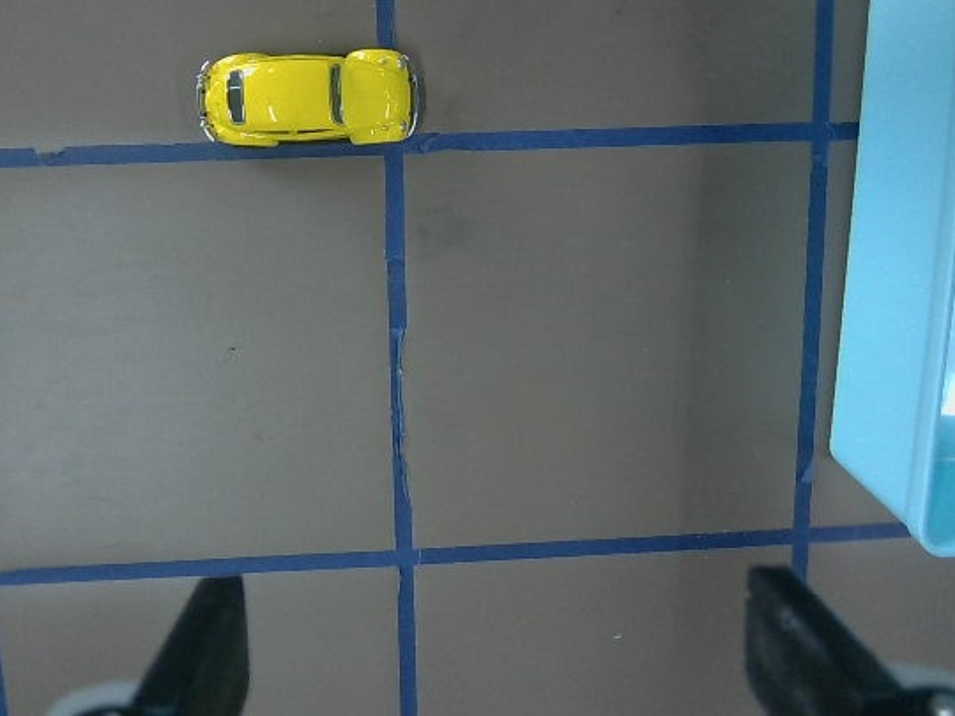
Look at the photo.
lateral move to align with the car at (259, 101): Left: 97 mm
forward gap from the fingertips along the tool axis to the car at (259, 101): 260 mm
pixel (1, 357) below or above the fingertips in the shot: Above
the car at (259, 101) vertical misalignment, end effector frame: Up: 123 mm
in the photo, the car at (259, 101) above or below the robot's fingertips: Above
